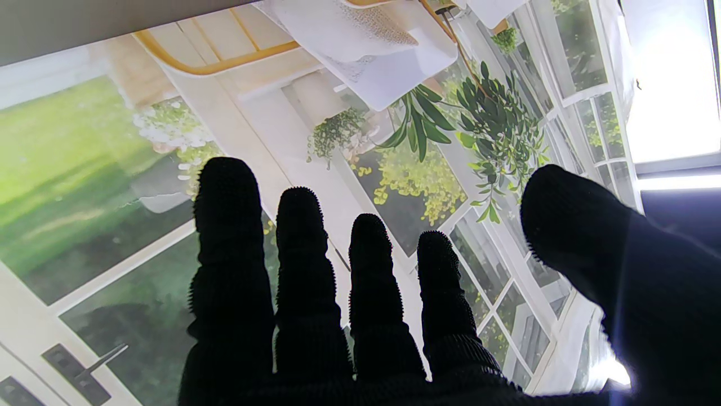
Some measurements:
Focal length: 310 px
Pixel <391, 151> sits 0.497 m from the camera.
Measured in 3D, the distance from pixel <512, 260> to pixel <137, 42> is 0.677 m.
The distance between the camera and pixel <194, 189> comes out to 0.349 m.
Pixel <614, 237> lies at a distance from pixel <138, 90> of about 0.429 m.
